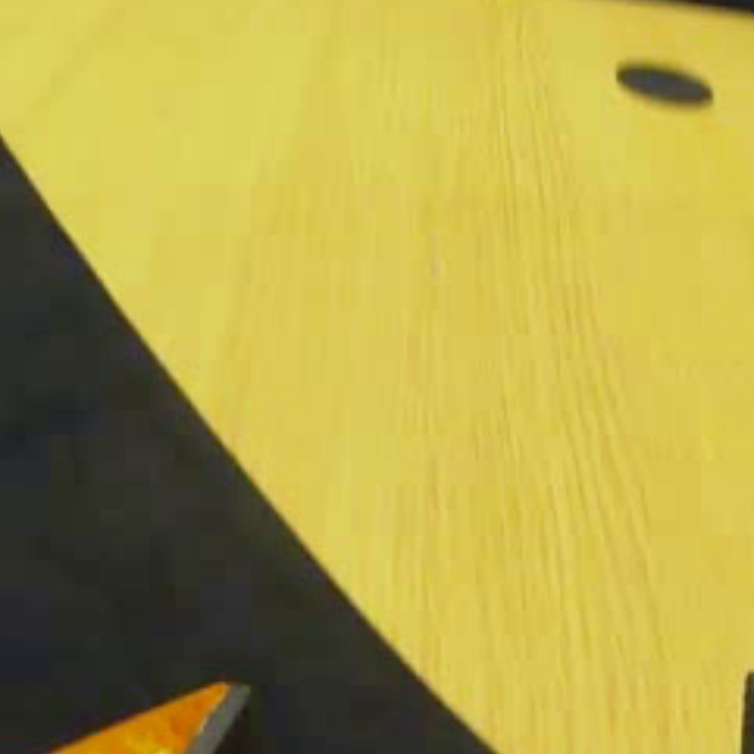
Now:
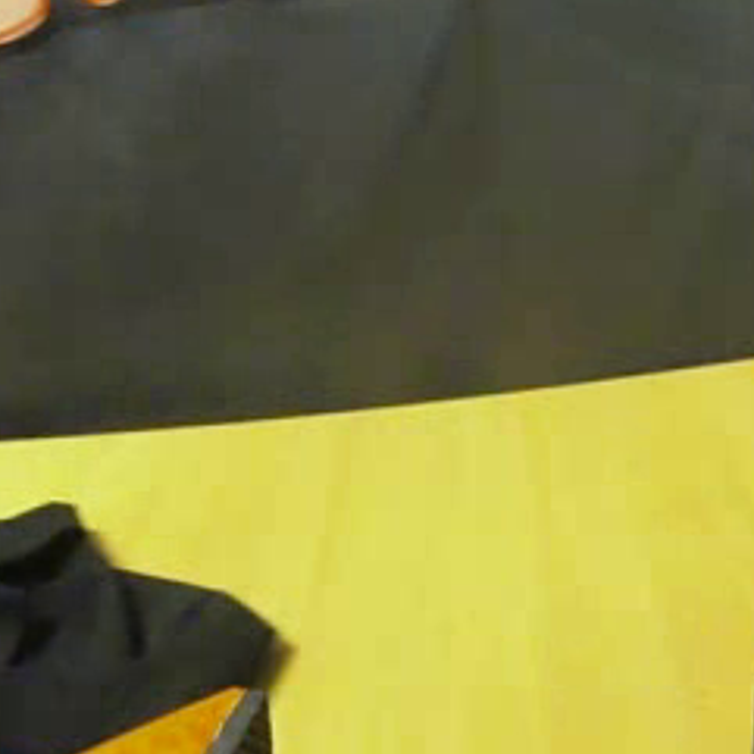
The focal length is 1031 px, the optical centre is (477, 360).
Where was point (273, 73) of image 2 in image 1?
out of view
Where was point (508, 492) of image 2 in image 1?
[282, 48]
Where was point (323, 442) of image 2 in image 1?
out of view
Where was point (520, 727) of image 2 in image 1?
[193, 243]
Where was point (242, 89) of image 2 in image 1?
out of view
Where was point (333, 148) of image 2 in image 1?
out of view
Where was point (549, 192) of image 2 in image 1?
out of view
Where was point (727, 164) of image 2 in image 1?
out of view
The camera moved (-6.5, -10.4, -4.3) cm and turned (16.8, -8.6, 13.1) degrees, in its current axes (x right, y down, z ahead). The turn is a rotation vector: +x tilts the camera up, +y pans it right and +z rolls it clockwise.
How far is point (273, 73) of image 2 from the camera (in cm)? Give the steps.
Match in image 1: out of view, so can't triangulate
Depth by eye ≈ 71.3 cm
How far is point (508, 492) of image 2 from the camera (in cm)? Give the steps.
Match in image 1: (282, 48)
Lens distortion: too large to triangulate
Depth by eye ≈ 63.2 cm
